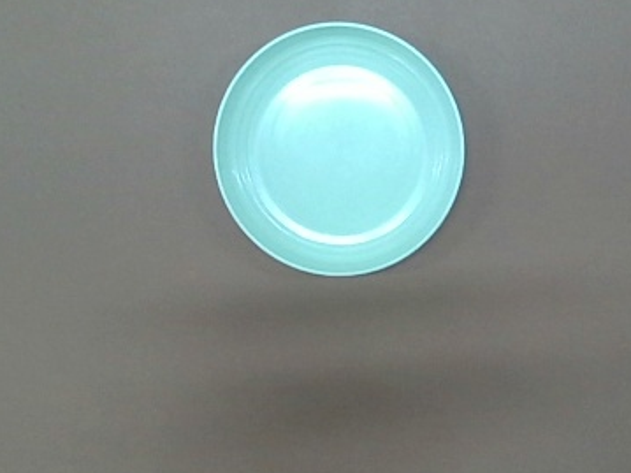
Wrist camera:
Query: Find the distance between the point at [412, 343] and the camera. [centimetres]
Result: Estimated at 58.0 centimetres.
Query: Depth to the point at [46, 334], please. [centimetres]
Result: Depth: 60.6 centimetres.
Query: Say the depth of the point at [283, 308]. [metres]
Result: Approximately 0.585 metres.
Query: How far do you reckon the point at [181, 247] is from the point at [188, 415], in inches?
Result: Roughly 6.0 inches in a straight line.
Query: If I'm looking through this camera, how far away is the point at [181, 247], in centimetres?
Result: It's 58.4 centimetres away.
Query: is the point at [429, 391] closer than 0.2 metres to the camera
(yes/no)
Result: no
